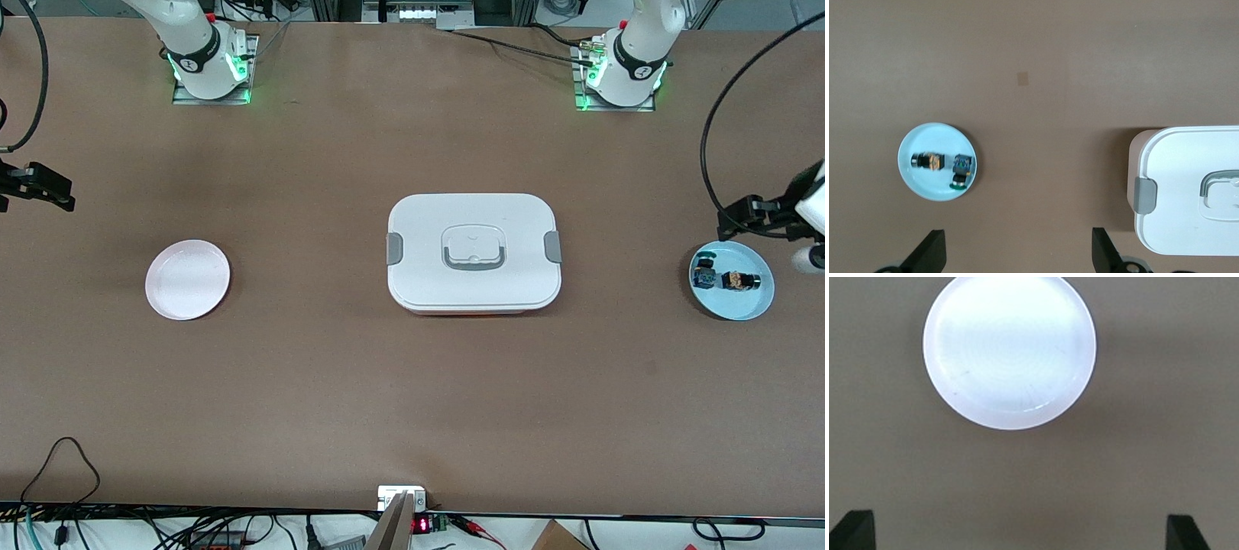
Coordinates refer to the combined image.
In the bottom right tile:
1. Say whether the pink plate at [1010, 345] is less than 20 cm from the pincer tips. Return a boolean.
false
